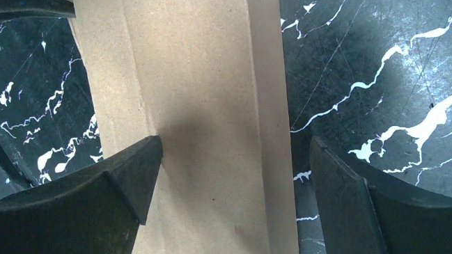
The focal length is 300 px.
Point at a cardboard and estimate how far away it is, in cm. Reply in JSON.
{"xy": [176, 24], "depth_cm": 13.0}
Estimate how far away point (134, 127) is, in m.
0.151
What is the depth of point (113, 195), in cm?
9.5
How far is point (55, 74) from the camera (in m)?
0.230
